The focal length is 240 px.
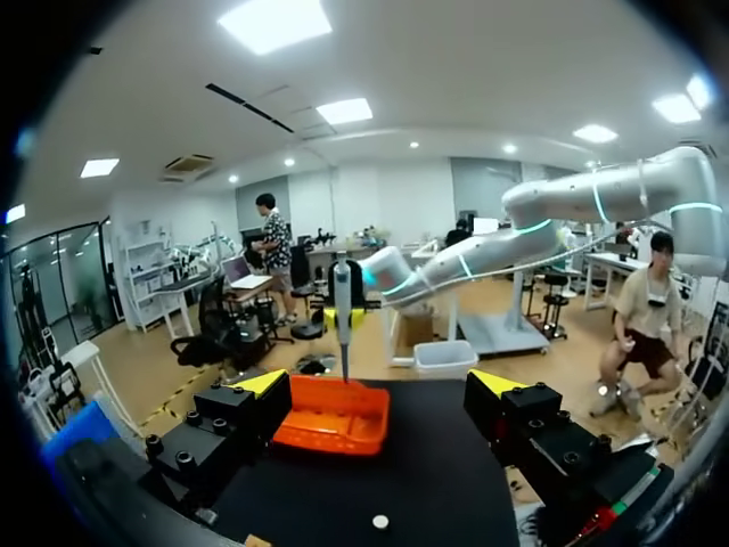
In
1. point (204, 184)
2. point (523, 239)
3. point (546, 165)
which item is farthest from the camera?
point (546, 165)

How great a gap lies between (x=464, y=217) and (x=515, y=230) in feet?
15.938

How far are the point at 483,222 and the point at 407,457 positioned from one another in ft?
16.614

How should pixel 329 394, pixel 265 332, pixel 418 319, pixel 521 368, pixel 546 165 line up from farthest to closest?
pixel 546 165
pixel 265 332
pixel 418 319
pixel 521 368
pixel 329 394

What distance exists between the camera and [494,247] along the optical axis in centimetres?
49.8

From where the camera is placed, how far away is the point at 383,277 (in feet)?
2.014

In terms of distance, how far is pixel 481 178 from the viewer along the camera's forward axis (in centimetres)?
460.6

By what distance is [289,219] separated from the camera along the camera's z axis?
17.488ft

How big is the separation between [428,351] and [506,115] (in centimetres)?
318.9

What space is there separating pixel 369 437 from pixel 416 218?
493.4 cm

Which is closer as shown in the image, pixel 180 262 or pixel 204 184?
pixel 180 262

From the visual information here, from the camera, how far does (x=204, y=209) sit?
4.372 meters

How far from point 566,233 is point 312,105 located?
4.026 metres

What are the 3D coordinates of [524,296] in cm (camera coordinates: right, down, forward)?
(233.8, 18.2, 331.5)

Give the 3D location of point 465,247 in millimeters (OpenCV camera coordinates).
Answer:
(209, -88, 540)

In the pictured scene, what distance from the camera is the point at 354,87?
6.093 feet

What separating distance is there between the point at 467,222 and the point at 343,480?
506.8cm

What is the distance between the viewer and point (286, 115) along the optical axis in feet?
7.424

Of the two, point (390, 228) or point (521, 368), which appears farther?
point (390, 228)

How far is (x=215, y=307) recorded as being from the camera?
4.717ft

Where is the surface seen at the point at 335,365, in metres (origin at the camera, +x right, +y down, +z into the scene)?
(-0.362, 0.707, 2.040)

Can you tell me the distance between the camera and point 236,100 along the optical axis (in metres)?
1.561

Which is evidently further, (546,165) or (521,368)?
(546,165)
